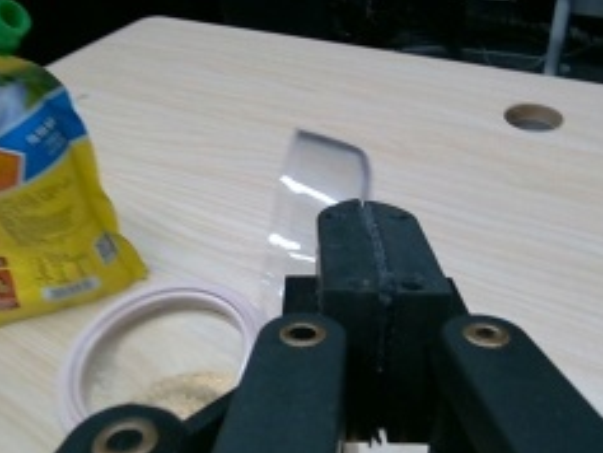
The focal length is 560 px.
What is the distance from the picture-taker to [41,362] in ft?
1.084

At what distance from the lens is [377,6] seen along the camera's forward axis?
2.059m

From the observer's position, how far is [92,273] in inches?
13.57

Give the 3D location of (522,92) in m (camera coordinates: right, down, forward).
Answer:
(0.209, -0.127, 0.513)

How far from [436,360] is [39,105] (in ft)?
0.876

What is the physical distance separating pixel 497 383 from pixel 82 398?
11.32 inches

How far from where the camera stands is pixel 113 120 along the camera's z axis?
548mm

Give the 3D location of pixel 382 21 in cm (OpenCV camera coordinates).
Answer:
(31.1, -78.4, 208.2)

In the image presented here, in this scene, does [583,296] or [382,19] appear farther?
[382,19]

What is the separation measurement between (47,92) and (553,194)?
33.8cm

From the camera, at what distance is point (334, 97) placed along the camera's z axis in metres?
0.541

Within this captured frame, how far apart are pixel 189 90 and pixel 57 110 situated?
309 mm

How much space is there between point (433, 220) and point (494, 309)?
87mm

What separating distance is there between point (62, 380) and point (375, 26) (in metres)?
2.006

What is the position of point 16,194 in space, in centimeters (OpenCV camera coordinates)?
(-15.2, -1.7, 29.7)

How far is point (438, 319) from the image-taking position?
82 millimetres

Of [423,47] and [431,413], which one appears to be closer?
[431,413]

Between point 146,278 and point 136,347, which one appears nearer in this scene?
point 136,347

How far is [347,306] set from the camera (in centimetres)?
8.3

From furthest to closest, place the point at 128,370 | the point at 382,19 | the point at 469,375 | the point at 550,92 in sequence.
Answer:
1. the point at 382,19
2. the point at 550,92
3. the point at 128,370
4. the point at 469,375

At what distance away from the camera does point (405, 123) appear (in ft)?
1.611

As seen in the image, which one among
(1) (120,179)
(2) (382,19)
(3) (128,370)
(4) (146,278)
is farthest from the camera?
(2) (382,19)

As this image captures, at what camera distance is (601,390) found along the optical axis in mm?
281
